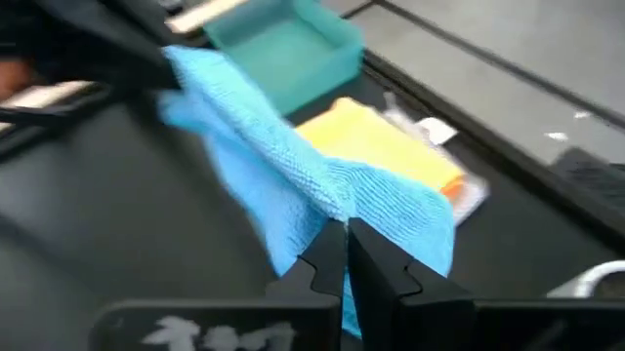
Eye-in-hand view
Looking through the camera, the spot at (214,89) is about 5.9 in away.
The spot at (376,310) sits 2.8 in from the camera.
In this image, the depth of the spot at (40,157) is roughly 21.6 in.
